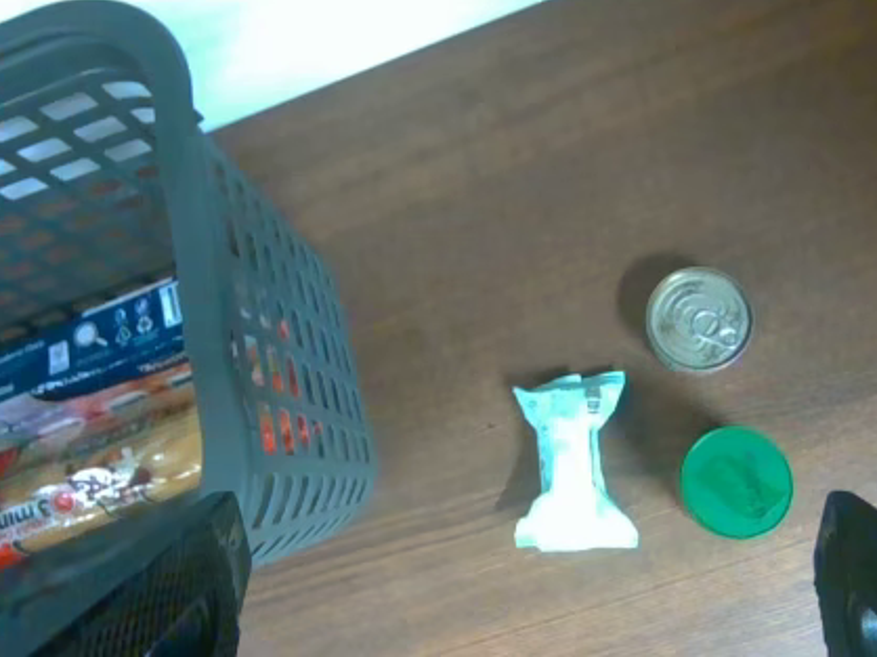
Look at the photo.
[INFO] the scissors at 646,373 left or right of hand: Not visible.
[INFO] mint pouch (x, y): 573,458
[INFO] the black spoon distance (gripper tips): Not in this picture.
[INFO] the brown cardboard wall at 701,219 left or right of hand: Not in the image.
